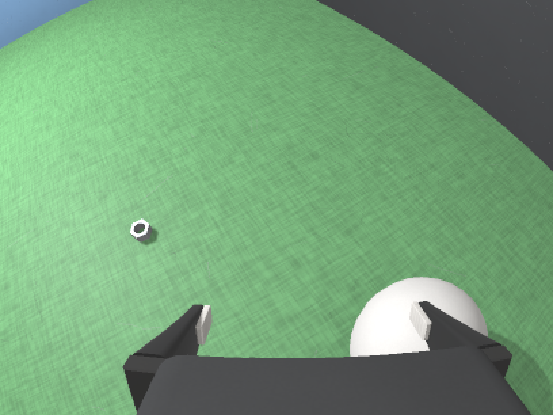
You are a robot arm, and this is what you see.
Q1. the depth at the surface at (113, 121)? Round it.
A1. about 12 inches

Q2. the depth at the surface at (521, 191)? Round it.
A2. about 9 inches

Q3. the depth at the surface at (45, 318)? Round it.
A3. about 8 inches

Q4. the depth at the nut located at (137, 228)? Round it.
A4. about 9 inches

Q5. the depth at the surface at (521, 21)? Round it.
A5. about 13 inches

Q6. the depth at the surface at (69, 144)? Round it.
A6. about 11 inches

